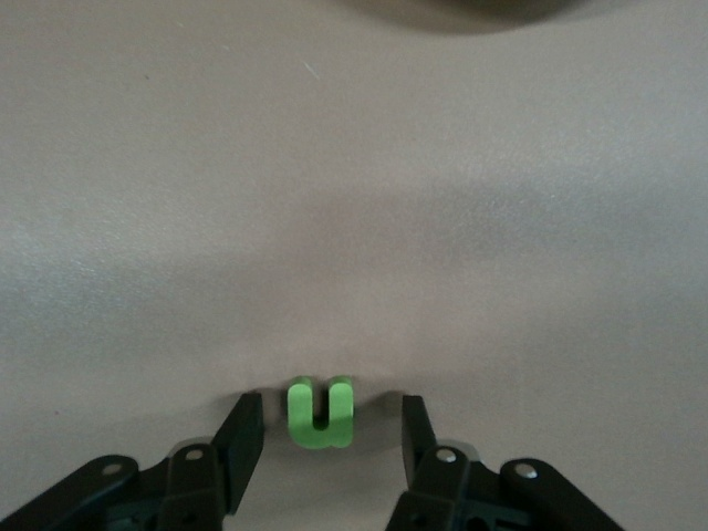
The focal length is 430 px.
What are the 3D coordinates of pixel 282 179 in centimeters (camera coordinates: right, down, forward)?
(-2.6, -3.2, 15.0)

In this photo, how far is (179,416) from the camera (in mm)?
154

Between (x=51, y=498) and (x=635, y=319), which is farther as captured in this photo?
(x=635, y=319)

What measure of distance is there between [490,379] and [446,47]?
0.398ft

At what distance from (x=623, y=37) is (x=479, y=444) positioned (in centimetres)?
15.8

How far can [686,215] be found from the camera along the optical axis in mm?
159

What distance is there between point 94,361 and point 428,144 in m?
0.141

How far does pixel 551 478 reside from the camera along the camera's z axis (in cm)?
10.4

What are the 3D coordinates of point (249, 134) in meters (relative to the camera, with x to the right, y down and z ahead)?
(-0.038, -0.047, 0.148)

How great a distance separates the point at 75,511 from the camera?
0.091 metres

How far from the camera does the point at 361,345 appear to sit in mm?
156

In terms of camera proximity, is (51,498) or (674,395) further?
(674,395)

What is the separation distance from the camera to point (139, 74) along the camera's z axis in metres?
0.145

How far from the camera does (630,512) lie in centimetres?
16.6

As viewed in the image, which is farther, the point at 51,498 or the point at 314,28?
the point at 314,28

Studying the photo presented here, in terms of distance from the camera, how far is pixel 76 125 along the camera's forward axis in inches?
5.71

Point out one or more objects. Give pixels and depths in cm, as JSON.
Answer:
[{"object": "green u-shaped letter", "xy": [321, 438], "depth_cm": 15.0}]

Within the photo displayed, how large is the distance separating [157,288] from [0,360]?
0.197 ft
